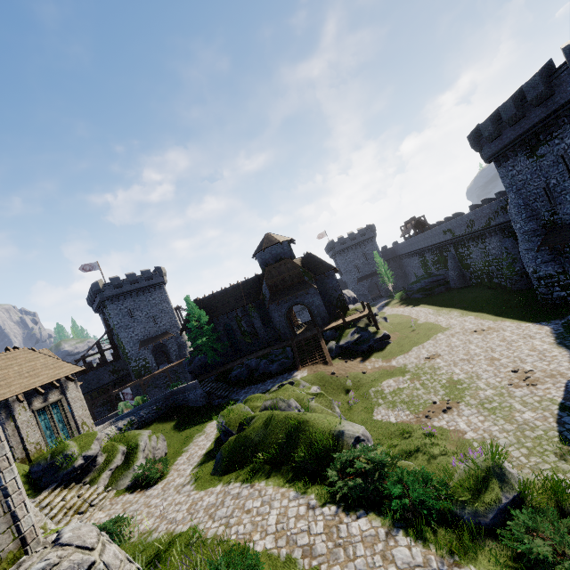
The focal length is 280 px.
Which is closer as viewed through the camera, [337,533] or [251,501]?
[337,533]

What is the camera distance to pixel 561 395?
13.4 metres

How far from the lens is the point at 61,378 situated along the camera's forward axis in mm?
21484

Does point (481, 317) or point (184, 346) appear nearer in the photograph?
point (481, 317)

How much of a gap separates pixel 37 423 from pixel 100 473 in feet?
23.7

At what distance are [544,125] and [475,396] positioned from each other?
2008 cm

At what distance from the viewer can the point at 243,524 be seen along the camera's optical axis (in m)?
9.26

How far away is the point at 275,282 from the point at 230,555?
90.9 feet

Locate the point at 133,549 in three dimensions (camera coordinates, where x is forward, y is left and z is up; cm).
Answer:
(1013, 540, -942)

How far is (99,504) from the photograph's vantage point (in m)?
14.1

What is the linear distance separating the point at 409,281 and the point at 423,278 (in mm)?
19823

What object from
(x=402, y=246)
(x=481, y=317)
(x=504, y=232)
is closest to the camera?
(x=481, y=317)

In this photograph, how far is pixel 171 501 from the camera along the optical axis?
12.5 metres

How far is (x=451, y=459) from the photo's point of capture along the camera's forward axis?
11.9 metres

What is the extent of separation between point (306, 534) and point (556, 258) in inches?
1138

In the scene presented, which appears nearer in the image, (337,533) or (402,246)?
(337,533)

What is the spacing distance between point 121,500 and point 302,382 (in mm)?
13535

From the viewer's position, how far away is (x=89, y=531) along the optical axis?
179 inches

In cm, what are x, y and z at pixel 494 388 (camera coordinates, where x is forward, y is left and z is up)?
(1592, -1172, -580)

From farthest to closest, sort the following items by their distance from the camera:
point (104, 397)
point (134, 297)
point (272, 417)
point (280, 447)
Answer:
point (134, 297), point (104, 397), point (272, 417), point (280, 447)

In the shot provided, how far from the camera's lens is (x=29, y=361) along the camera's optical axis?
21.1 meters

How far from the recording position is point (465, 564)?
6492 millimetres

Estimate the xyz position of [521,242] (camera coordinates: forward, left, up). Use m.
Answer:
(26.08, -21.64, 3.87)
